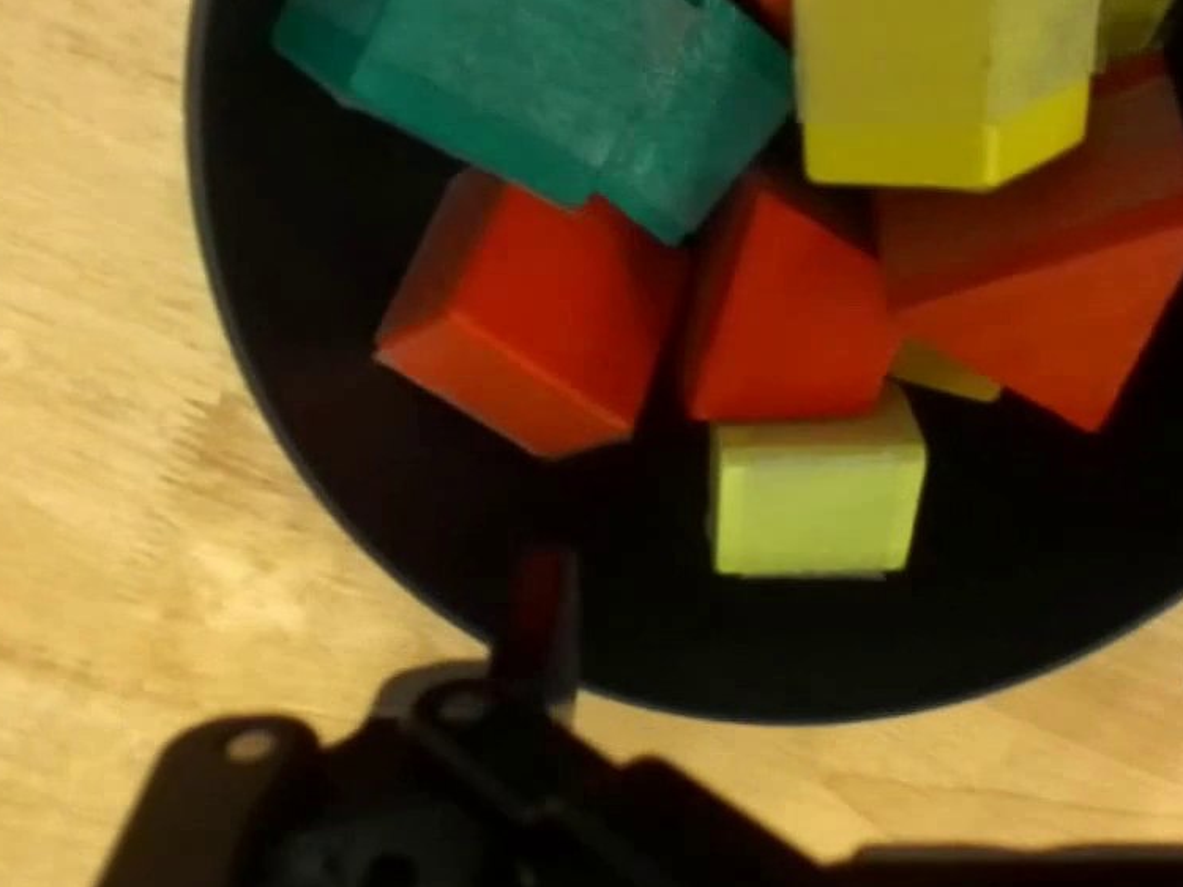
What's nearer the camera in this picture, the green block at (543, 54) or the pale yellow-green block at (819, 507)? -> the green block
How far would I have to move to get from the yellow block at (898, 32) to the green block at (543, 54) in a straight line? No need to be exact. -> 49 millimetres
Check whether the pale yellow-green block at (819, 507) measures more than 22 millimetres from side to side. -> yes
